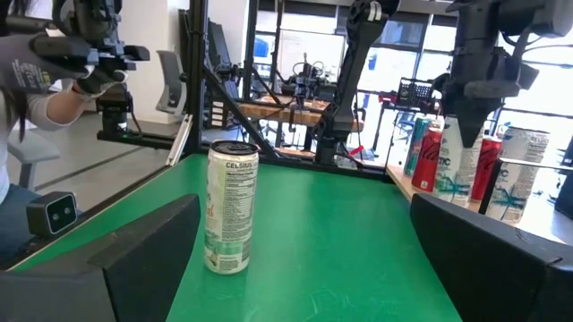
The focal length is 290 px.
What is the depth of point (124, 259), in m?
0.062
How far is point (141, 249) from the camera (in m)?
0.068
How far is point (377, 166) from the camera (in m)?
0.833
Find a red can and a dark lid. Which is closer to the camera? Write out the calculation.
Red can: pixel (492, 143), depth ~ 52.2 cm
Dark lid: pixel (234, 148), depth ~ 33.3 cm
Comparison: 33.3 < 52.2
Closer: dark lid
